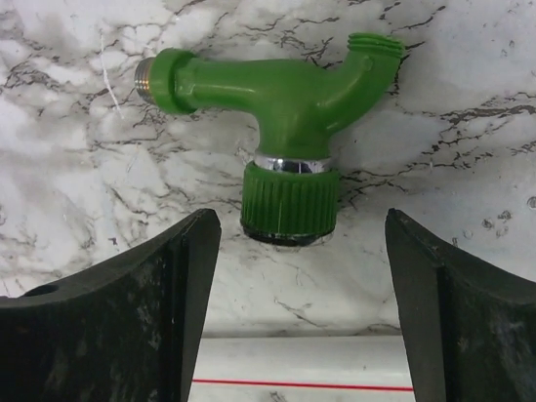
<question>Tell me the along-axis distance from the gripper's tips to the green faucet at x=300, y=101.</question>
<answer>0.025 m</answer>
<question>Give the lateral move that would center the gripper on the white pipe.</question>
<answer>0.030 m to the right</answer>
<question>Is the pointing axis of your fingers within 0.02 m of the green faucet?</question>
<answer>no</answer>
